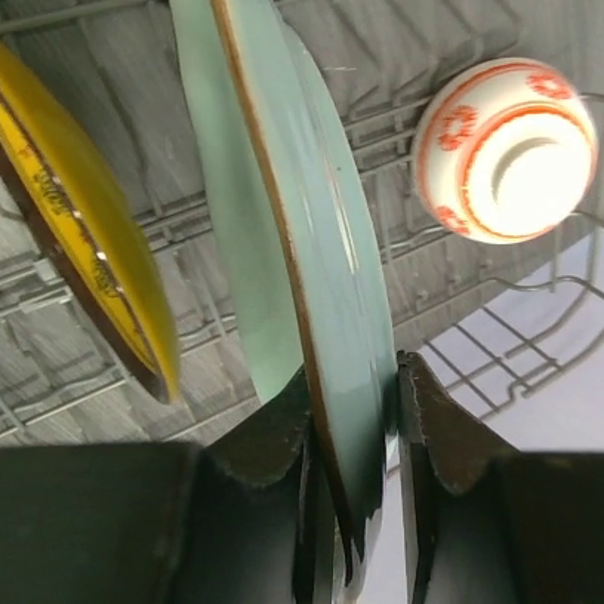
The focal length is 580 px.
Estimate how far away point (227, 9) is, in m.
0.085
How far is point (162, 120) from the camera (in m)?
0.275
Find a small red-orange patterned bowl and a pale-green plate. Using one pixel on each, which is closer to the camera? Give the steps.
Small red-orange patterned bowl: at (507, 148), depth ≈ 30.4 cm
Pale-green plate: at (308, 219), depth ≈ 9.0 cm
Compare the depths: 9.0 < 30.4
Answer: pale-green plate
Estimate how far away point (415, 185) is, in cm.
36.0
